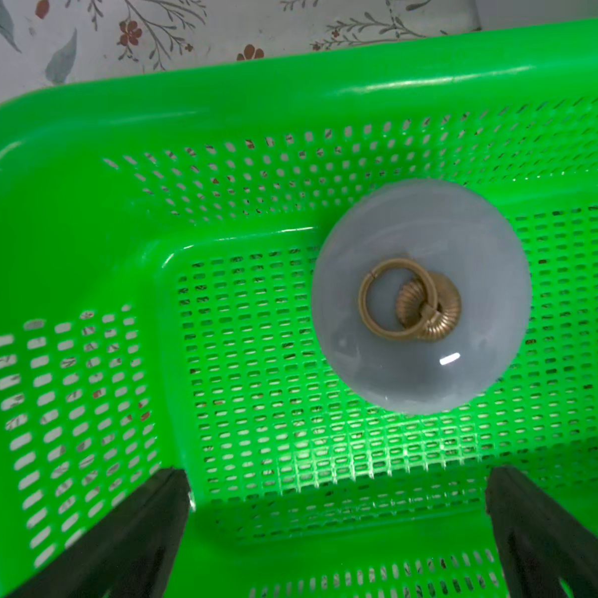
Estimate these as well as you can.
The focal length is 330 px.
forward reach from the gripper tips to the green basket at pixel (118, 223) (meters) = 0.091
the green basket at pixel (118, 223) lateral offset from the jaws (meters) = 0.105 left
